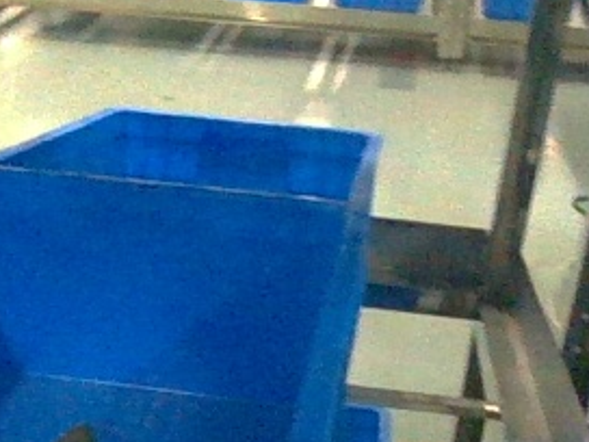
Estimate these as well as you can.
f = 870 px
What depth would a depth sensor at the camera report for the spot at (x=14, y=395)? About 63 cm.
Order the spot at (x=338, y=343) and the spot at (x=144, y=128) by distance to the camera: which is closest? The spot at (x=338, y=343).
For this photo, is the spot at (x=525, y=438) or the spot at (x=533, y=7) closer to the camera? It's the spot at (x=525, y=438).
